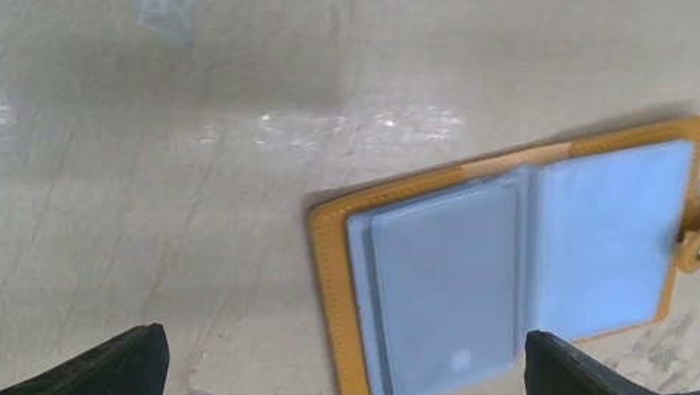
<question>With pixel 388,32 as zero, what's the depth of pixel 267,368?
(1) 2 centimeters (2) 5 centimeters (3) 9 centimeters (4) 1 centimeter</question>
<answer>2</answer>
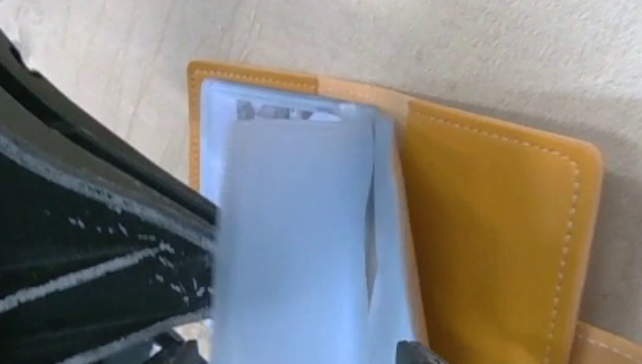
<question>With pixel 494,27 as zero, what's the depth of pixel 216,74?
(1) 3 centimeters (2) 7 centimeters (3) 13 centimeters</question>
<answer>2</answer>
